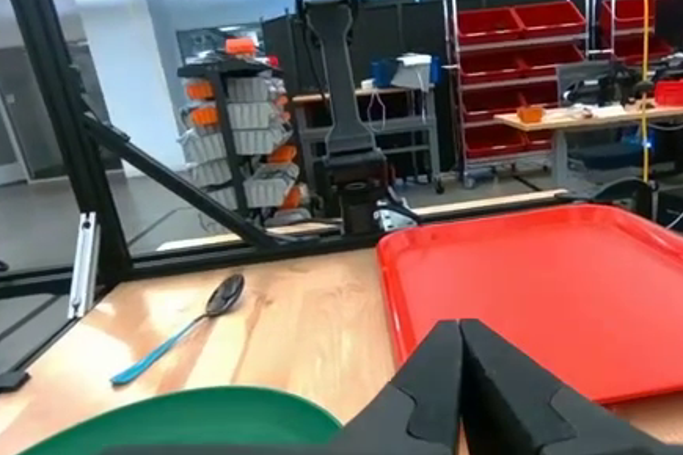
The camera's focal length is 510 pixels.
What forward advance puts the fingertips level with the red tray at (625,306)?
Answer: Roughly 34.8 cm ahead of the tips.
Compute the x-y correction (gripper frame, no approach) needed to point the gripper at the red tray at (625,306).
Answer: The gripper should go 20.3 cm to the right and 16.9 cm down.
